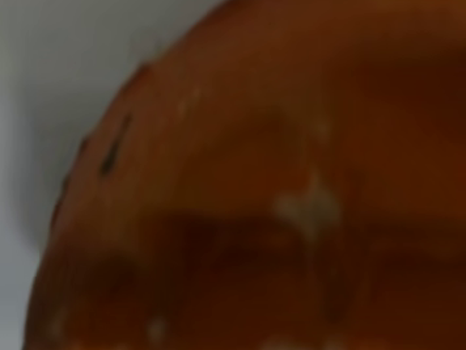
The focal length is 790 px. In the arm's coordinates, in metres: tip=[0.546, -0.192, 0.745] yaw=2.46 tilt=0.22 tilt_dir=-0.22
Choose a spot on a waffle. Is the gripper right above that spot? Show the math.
Waffle: at (358, 219)
Spot straight below the gripper: (317, 295)
Error right in the picture ≈ 0.008 m
Error up in the picture ≈ 0.026 m
Picture right, in the arm's axes = (cos(yaw), sin(yaw)) = (cos(2.46), sin(2.46)) = (-0.777, 0.630)
Picture up, in the arm's axes = (-sin(yaw), cos(yaw)) = (-0.630, -0.777)
Move = error right × picture right + error up × picture up = 0.008 × (-0.777, 0.630) + 0.026 × (-0.630, -0.777) = (-0.023, -0.015) m
Goal = tip + move = (0.546, -0.192) + (-0.023, -0.015) = (0.523, -0.207) m
Length of the move = √((-0.023)² + (-0.015)²) = 0.027 m
Lined up (within 0.02 m)? 0.027 ≥ 0.02, so no
